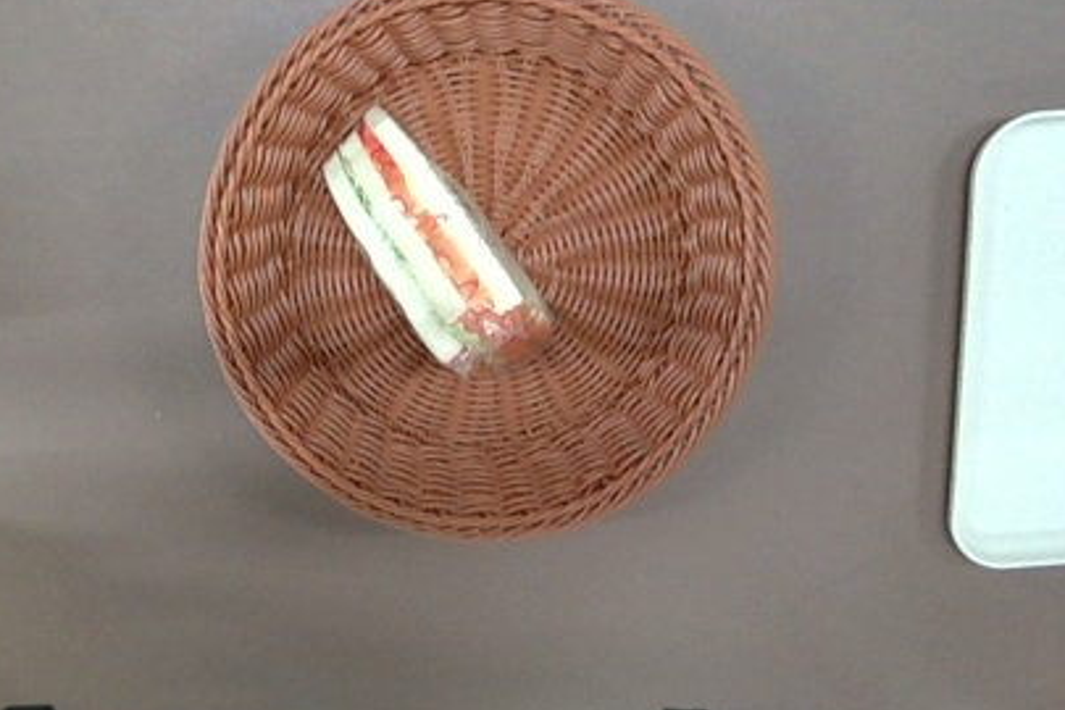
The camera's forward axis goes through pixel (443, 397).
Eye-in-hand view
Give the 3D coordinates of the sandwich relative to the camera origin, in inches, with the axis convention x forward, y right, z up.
(18.6, -0.2, 2.8)
